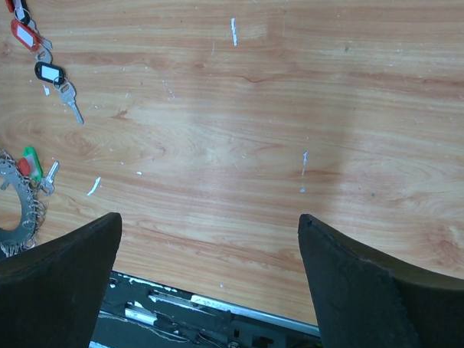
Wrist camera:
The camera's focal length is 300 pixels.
Which way in the frame, right or left, does the red-tagged key at <21, 32> need to be nudged to align with the gripper? right
To reach the red-tagged key at <21, 32>, which vertical direction in the picture must the bare key at <66, 90> travel? up
what side of the bare key at <66, 90> is the gripper on, horizontally speaking, in this image? right
Does moving the gripper forward 20 in result in the fingertips passing the red-tagged key at <21, 32>? Answer yes or no. yes
